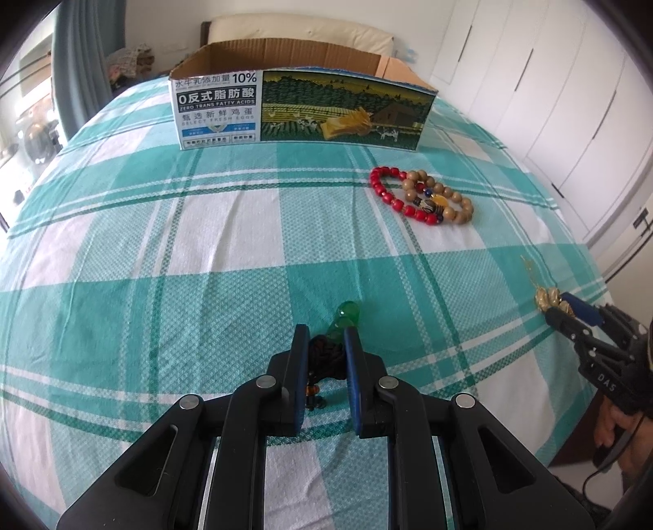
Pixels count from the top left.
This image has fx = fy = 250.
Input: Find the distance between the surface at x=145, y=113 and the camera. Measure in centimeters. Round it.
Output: approximately 27 cm
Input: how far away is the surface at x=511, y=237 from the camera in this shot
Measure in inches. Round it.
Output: approximately 9 in
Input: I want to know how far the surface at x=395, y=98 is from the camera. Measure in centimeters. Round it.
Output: approximately 21 cm
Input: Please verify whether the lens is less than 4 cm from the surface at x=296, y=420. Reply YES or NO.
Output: NO
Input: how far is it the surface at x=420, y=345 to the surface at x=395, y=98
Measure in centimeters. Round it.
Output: approximately 23 cm
